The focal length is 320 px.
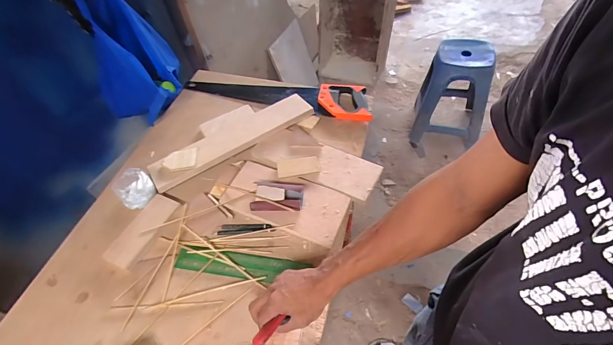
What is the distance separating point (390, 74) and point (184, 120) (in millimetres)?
1726

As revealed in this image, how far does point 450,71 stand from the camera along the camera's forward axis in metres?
1.500

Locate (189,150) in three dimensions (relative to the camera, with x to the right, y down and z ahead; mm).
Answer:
(-263, -49, 725)

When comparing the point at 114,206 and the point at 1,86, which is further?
the point at 1,86

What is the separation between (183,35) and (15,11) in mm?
495

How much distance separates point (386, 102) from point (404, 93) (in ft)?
0.522

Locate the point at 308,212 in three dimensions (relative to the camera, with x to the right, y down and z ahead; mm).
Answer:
(5, 79, 638)

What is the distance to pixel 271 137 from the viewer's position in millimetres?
748

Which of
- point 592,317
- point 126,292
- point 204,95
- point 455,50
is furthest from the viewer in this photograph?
point 455,50

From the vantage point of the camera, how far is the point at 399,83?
214.9cm

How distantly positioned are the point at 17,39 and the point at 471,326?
100.8cm

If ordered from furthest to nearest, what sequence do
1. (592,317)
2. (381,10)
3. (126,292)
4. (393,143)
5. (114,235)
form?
1. (381,10)
2. (393,143)
3. (114,235)
4. (126,292)
5. (592,317)

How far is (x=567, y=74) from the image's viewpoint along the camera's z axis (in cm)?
22.4

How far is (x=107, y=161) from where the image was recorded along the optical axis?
979 mm

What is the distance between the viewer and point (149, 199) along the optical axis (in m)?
0.664

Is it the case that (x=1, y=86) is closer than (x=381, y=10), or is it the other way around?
(x=1, y=86)

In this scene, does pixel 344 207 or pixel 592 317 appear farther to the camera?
pixel 344 207

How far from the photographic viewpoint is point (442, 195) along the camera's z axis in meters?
0.393

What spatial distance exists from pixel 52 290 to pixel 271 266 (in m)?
0.386

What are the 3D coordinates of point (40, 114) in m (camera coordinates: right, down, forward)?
(-0.675, -0.147, 0.819)

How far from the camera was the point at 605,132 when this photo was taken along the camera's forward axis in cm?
19.8

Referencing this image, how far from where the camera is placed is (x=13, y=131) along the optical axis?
0.797 meters

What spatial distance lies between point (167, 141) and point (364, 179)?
18.68 inches
